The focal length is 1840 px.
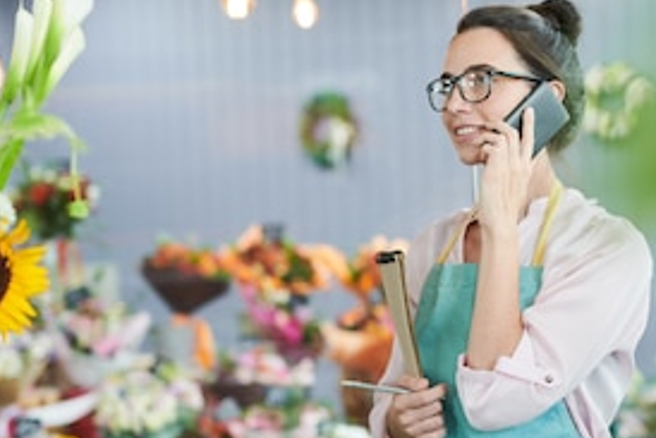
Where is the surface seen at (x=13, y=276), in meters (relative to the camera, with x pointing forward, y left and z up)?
(1.86, 0.31, -0.06)

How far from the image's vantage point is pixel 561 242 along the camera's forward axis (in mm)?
2664

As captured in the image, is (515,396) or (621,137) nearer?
(515,396)

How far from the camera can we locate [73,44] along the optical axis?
5.88 feet

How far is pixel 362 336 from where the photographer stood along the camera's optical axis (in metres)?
5.92

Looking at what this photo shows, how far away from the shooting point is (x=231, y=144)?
6886 millimetres

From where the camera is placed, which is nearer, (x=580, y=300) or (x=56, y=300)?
(x=580, y=300)

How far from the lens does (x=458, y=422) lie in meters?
2.66

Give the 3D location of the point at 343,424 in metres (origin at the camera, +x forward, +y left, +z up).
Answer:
(5.82, -0.05, -0.65)

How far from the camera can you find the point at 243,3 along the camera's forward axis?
6.79 m

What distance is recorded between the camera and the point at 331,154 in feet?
22.2

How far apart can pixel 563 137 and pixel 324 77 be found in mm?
3904

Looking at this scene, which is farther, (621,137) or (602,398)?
(621,137)

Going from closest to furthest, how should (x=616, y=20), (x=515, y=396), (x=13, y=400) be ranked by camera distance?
(x=515, y=396)
(x=13, y=400)
(x=616, y=20)

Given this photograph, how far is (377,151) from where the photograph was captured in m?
6.75

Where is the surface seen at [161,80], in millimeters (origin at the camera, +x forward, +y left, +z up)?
(6903, 617, 516)

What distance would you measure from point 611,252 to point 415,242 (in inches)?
19.4

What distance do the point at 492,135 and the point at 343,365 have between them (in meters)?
3.35

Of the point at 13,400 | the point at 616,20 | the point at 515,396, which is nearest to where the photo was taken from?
the point at 515,396

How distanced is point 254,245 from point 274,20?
36.2 inches

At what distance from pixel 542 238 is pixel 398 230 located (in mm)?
3984

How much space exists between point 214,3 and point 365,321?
1.49 metres

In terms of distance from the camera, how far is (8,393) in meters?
5.61
